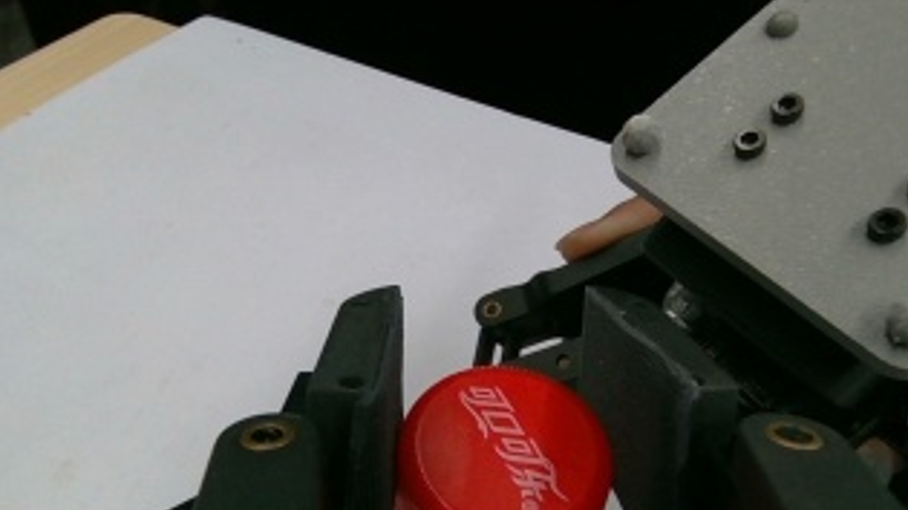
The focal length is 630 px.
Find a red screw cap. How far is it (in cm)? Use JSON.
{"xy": [503, 479], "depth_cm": 8.7}
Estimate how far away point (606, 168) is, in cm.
46.7
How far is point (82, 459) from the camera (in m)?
0.28
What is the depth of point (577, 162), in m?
0.47
